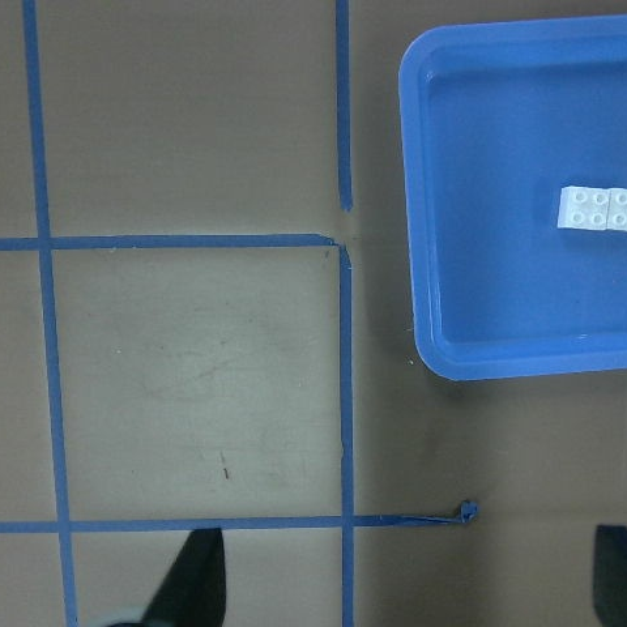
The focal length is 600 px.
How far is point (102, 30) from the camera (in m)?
0.464
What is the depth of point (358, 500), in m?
0.516
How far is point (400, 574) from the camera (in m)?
0.525
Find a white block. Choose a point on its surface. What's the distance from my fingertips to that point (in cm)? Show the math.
Where the fingertips would meet: at (412, 532), depth ≈ 16.0 cm
White block: at (584, 205), depth ≈ 46.8 cm
Forward = object depth - fingertip depth = 46.8 - 16.0 = 30.8 cm
Right of the fingertips ≈ 15.6 cm
Down from the fingertips ≈ -14.1 cm
Straight-line distance = √(forward² + right² + down²) = √(30.8² + 15.6² + (-14.1)²) = 37.3 cm
